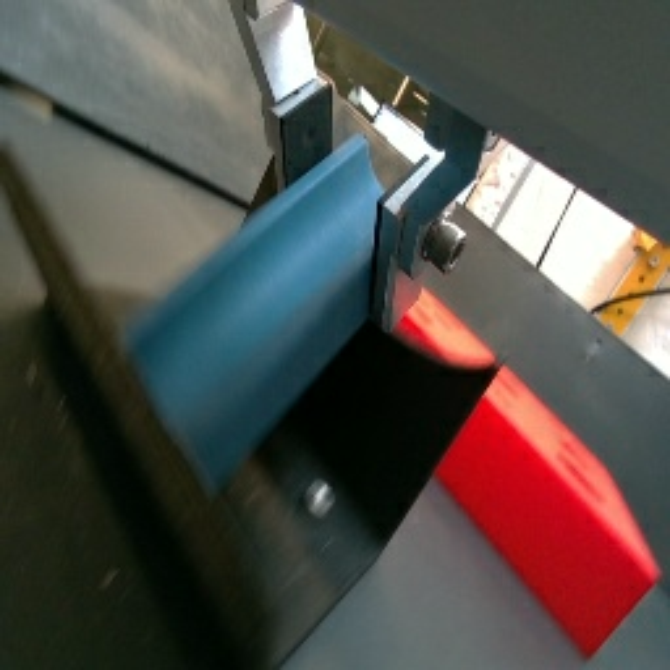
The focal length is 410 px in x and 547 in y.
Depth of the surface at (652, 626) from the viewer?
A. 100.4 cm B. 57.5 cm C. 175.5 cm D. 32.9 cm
D
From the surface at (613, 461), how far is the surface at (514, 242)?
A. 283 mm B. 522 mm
A
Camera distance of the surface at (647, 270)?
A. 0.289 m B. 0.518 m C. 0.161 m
B
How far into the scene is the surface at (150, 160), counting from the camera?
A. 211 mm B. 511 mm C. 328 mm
C
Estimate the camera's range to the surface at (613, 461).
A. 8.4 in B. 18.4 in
B
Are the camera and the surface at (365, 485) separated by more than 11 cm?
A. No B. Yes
B
